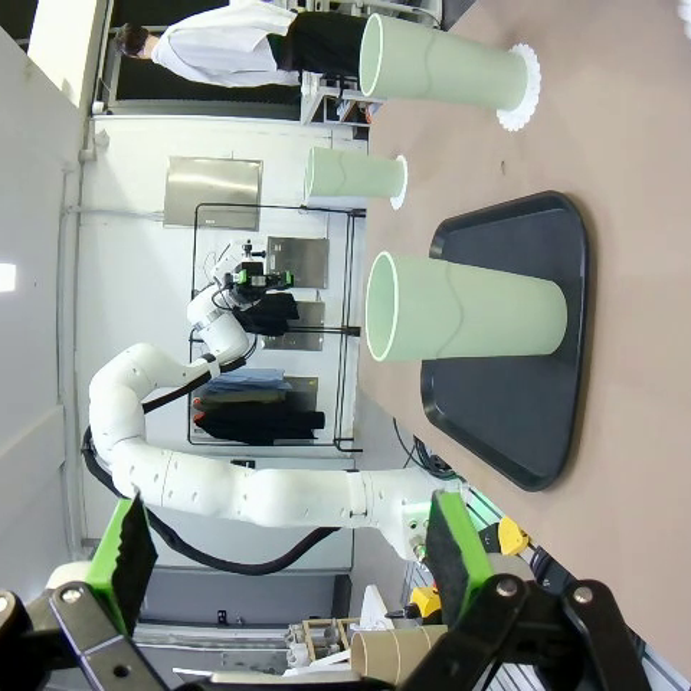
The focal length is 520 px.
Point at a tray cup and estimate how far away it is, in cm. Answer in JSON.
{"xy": [470, 308], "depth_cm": 37.6}
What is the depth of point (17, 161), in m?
2.960
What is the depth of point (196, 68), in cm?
220.6
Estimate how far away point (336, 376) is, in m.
4.041
